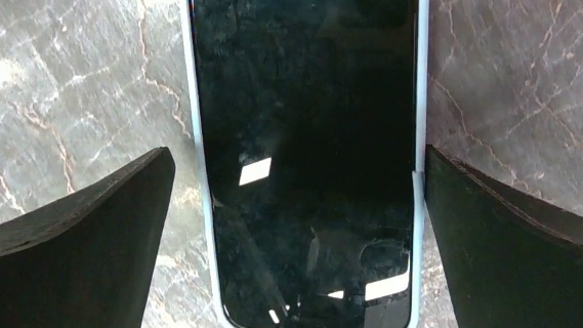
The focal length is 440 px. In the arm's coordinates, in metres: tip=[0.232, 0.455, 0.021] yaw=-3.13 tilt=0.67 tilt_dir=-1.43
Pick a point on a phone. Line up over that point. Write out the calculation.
Phone: at (305, 5)
Where the gripper would land: (296, 157)
Error right in the image ≈ 0.004 m
Error up in the image ≈ 0.051 m
Image right, in the arm's axes = (cos(yaw), sin(yaw)) = (cos(-3.13), sin(-3.13)) = (-1.000, -0.012)
Image up, in the arm's axes = (-sin(yaw), cos(yaw)) = (0.012, -1.000)
Move = error right × image right + error up × image up = 0.004 × (-1.000, -0.012) + 0.051 × (0.012, -1.000) = (-0.003, -0.051) m
New position = tip + move = (0.232, 0.455) + (-0.003, -0.051) = (0.229, 0.404) m
Distance to move = √((-0.003)² + (-0.051)²) = 0.051 m
Lined up before moving (within 0.02 m)? 0.051 ≥ 0.02, so no
